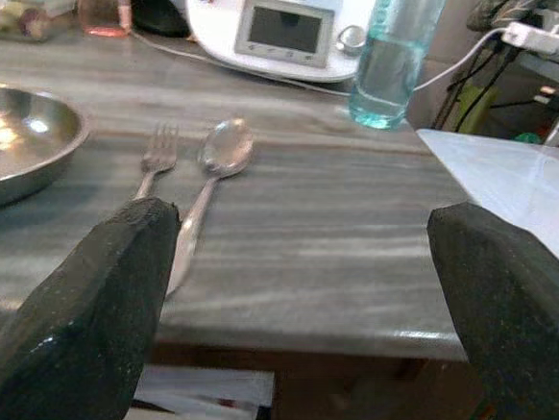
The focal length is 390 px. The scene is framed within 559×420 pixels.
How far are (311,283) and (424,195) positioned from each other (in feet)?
0.521

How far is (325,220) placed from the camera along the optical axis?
0.890 ft

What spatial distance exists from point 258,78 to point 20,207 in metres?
0.369

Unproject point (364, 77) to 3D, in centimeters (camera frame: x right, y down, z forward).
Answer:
(9.5, -14.8, 43.0)

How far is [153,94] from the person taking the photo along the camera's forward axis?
1.371 ft

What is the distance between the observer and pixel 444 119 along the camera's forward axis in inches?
31.39

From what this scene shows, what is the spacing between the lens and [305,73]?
1.638ft

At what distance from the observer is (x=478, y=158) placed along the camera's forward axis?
431 millimetres

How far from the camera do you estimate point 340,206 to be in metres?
0.291

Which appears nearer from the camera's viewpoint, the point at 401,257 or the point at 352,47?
the point at 401,257

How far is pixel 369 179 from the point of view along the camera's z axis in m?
0.335

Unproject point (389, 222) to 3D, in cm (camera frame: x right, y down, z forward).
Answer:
(8.0, 0.9, 28.3)

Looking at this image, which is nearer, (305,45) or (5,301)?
(5,301)

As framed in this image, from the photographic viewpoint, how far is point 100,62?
0.479 metres

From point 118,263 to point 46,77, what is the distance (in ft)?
1.431

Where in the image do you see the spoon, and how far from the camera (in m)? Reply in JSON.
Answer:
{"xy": [215, 171], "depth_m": 0.295}

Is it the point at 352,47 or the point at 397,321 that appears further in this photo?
the point at 352,47

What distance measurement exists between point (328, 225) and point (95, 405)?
0.215 meters
